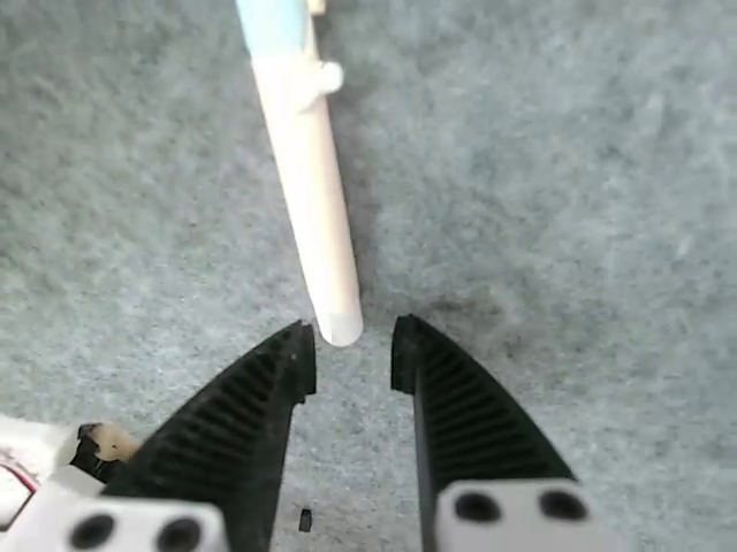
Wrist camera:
Q: Could you estimate how far the pen located at 301,184 is from the camera? Round it.
A: About 4 in.
Q: What's the 3D distance the spot at pixel 242,140 to the spot at pixel 457,32? Round it.
A: About 2 in.
Q: Report the point-to-point distance between the spot at pixel 122,190 and the spot at pixel 488,102. Round it.
A: About 4 in.
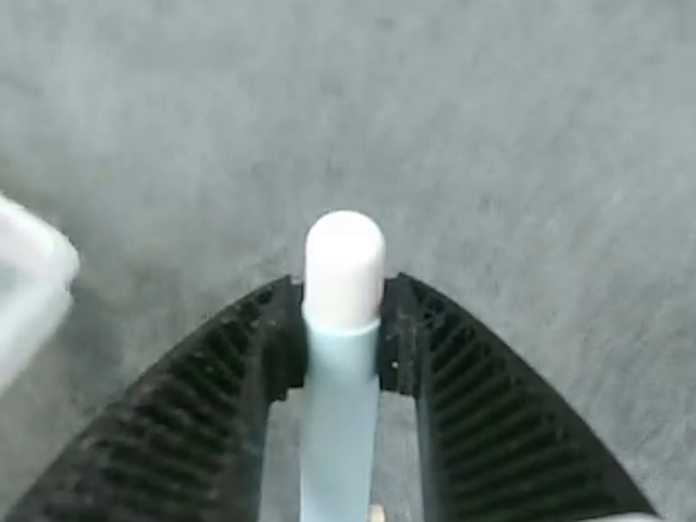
Q: Could you estimate how far the spot at pixel 197,279 is from the camera? Round it.
A: About 12 in.
Q: What's the 3D distance the spot at pixel 438,85 to the pale blue pen located at 338,400? Round it.
A: About 8 in.
Q: Report the point-to-point distance between the spot at pixel 662,286 and the spot at pixel 197,279. Round it.
A: About 7 in.
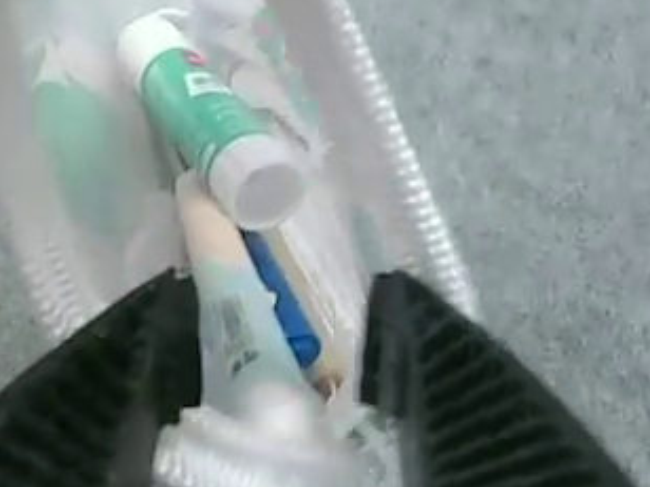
Q: Could you estimate how far the spot at pixel 499,445 is from the camera? Round it.
A: About 4 in.
Q: What's the 3D distance the spot at pixel 501,49 to the spot at pixel 499,445? Round it.
A: About 9 in.
Q: Report the point-to-point distance between the spot at pixel 412,89 and the spot at pixel 496,289. Round it.
A: About 3 in.
